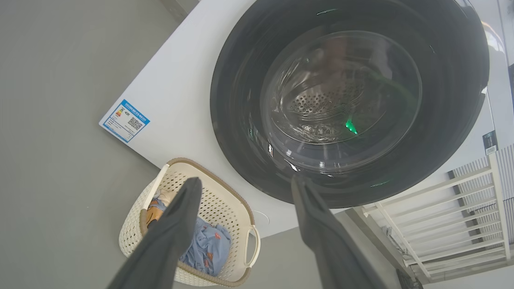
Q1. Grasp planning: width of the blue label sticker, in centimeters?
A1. 6.6 cm

